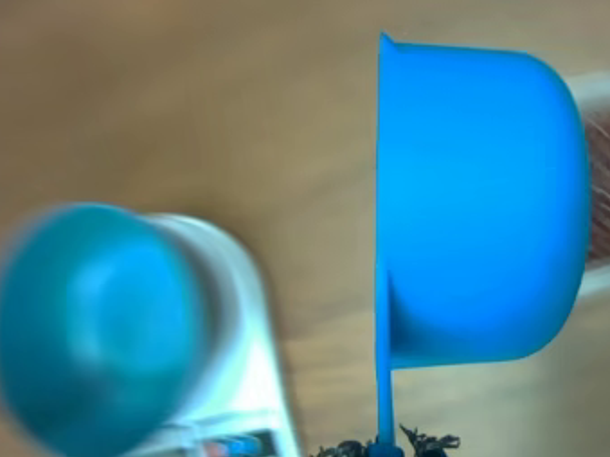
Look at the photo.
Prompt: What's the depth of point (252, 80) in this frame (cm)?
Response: 49.0 centimeters

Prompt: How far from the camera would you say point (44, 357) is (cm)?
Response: 45.7 centimeters

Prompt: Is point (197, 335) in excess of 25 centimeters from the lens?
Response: Yes

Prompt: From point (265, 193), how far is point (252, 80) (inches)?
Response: 3.7 inches

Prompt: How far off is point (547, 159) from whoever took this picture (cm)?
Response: 10.6 centimeters

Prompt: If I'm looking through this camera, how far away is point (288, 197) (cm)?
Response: 46.6 centimeters

